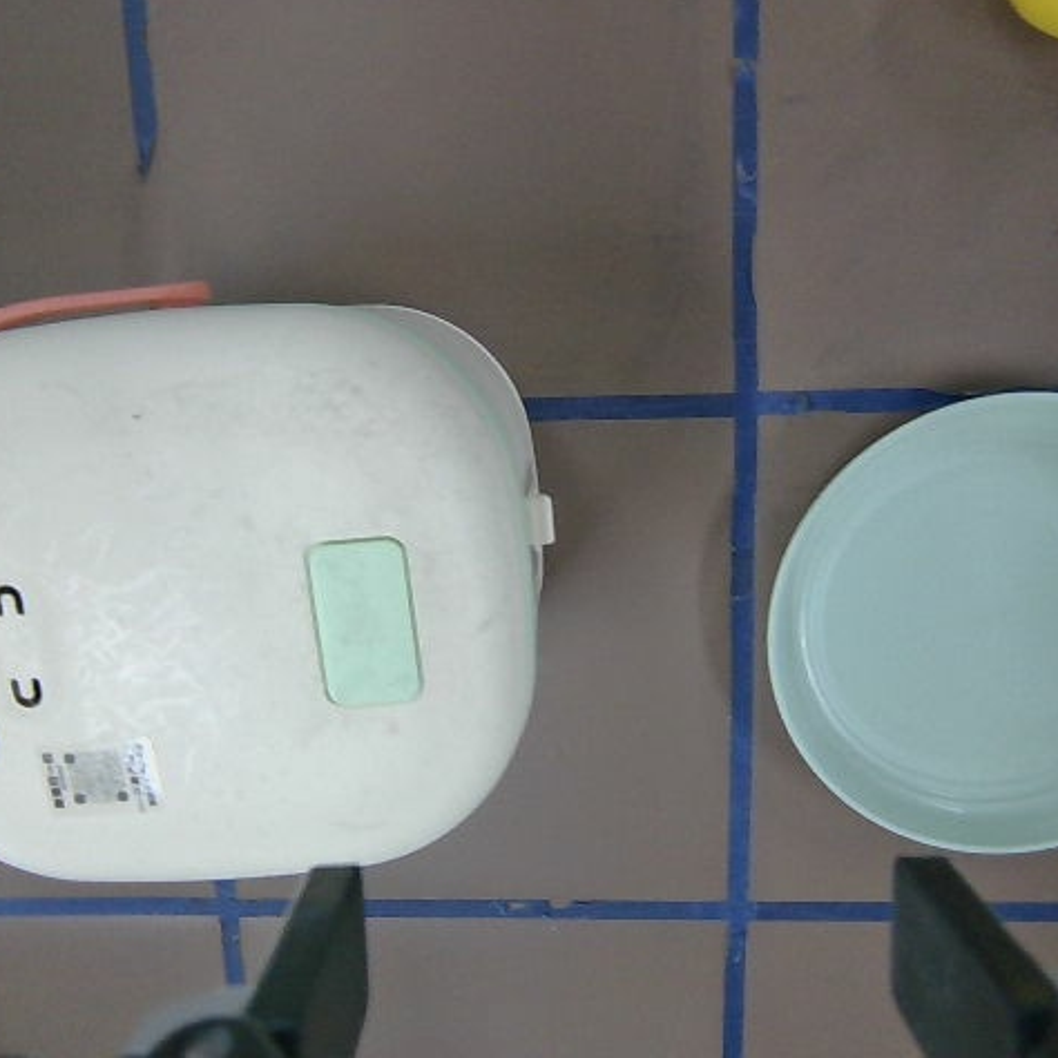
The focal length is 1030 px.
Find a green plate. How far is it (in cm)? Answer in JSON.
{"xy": [1012, 639], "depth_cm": 44.3}
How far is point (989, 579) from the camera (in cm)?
43.8
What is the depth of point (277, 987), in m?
0.117
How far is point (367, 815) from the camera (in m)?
0.283
